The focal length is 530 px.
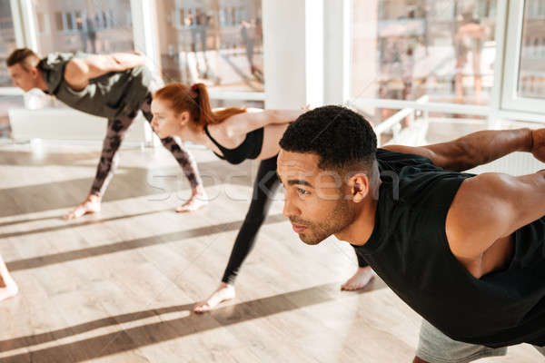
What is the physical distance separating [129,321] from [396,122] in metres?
2.36

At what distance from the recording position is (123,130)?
310 centimetres

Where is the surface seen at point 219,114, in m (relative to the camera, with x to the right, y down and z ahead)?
(-0.20, -0.25, 2.04)

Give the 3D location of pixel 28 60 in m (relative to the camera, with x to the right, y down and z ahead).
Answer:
(-1.23, -0.61, 2.71)

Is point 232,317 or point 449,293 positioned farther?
point 232,317

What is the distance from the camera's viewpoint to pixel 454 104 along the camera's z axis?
3.41m

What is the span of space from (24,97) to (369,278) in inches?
163

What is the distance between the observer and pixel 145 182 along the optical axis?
12.4 feet

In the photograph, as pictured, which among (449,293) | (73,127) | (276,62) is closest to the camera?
(449,293)

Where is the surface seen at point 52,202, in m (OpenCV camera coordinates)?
(-1.43, 0.14, 3.47)

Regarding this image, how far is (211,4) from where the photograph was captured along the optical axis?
4523mm

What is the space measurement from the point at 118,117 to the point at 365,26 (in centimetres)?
187

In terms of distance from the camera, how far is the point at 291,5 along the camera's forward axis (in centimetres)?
363

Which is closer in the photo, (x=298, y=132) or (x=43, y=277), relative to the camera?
(x=298, y=132)

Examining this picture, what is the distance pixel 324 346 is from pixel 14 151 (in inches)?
159

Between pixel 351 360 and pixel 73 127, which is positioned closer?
pixel 351 360

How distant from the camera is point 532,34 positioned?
9.87 ft

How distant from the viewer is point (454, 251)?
0.88 m

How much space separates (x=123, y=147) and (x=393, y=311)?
3436 mm

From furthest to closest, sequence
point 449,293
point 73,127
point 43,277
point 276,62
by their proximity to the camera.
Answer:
point 73,127 → point 276,62 → point 43,277 → point 449,293

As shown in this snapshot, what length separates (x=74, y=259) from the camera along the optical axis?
2.61 meters

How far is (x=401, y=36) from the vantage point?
12.1 ft

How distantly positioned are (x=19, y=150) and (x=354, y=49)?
3135 mm
